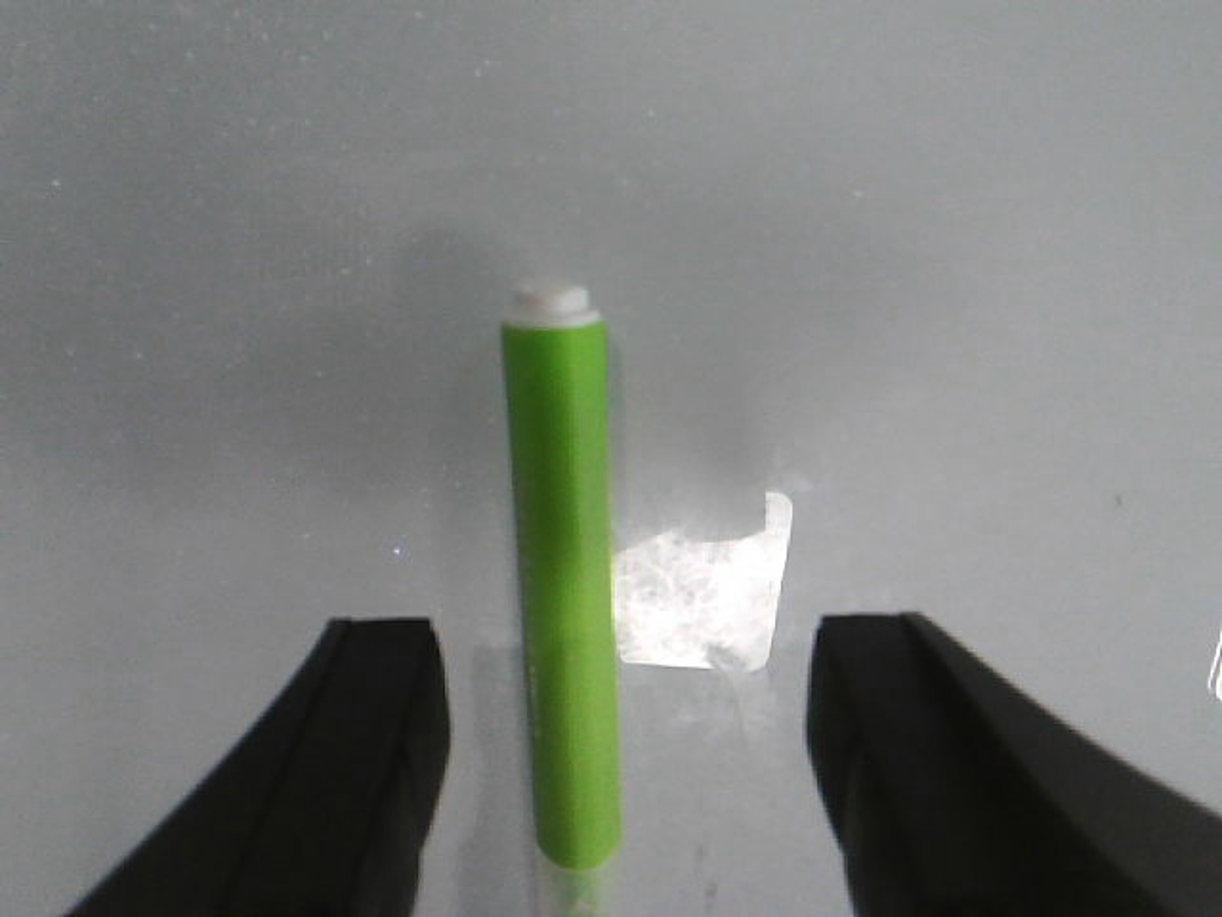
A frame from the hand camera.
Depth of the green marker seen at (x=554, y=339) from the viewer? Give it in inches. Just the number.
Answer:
5.4
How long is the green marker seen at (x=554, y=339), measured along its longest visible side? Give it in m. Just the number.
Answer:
0.098
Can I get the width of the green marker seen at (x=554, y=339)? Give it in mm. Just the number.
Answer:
15
